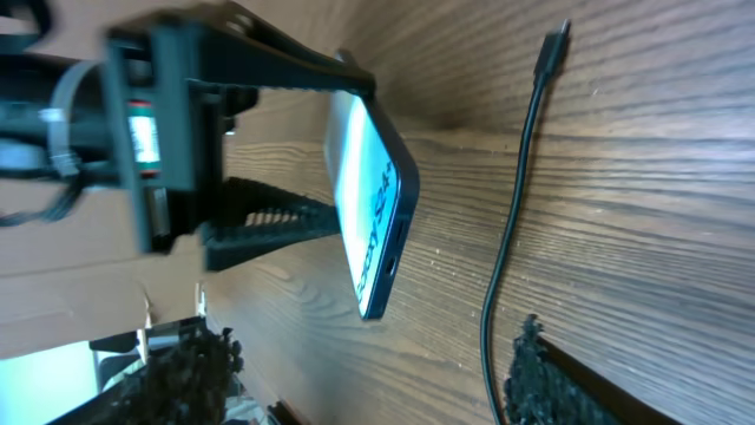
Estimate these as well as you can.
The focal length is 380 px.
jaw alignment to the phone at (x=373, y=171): 0 inches to the left / 1 inch up.
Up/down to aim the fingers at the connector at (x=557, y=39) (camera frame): Up.
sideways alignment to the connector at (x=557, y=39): 4 inches to the right.
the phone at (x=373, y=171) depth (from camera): 6 inches.
